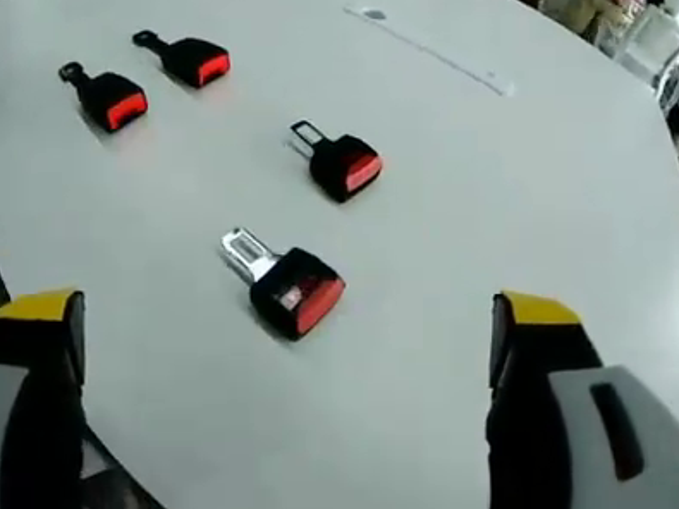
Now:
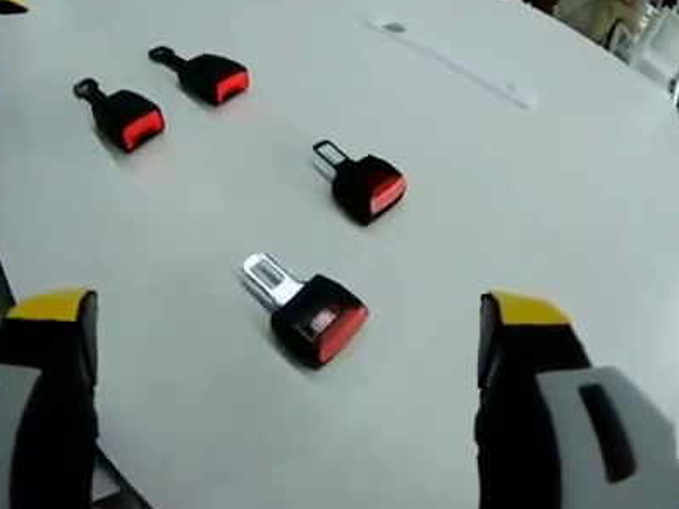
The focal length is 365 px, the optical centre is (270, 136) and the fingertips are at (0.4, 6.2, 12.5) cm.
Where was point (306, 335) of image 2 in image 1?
[285, 307]
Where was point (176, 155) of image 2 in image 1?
[158, 136]
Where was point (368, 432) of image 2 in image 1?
[347, 405]
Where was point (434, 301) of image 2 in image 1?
[411, 277]
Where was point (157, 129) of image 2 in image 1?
[140, 111]
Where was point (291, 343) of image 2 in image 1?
[270, 315]
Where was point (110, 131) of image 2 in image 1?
[95, 112]
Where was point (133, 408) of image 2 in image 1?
[120, 384]
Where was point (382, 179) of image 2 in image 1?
[358, 158]
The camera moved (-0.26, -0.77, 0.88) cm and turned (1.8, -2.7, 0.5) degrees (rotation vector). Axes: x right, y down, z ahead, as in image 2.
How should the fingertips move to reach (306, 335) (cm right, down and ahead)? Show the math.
Same point in image 1: (285, 307)
Lens distortion: too large to triangulate
Depth by eye ≈ 19.0 cm
Right of the camera ≈ 2.1 cm
Down from the camera ≈ 11.6 cm
Offset = (right, down, depth) - fingertips = (2.1, 11.6, 19.0) - (0.4, 6.2, 12.5) = (1.7, 5.4, 6.5) cm
Is that point where the fingertips would close? no
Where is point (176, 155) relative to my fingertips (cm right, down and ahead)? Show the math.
Same point in image 1: (158, 136)
Lens distortion: small
With the camera's turn undone = (158, 136) rotated by (-1.8, 2.7, -0.5) degrees = (177, 148)
Shift in y = 148 - 155 = -7 px, too small to triangulate
Depth by eye ≈ 33.0 cm
Right of the camera ≈ -8.7 cm
Down from the camera ≈ 1.7 cm
Offset = (right, down, depth) - fingertips = (-8.7, 1.7, 33.0) - (0.4, 6.2, 12.5) = (-9.1, -4.5, 20.5) cm
Is that point where the fingertips would close? no
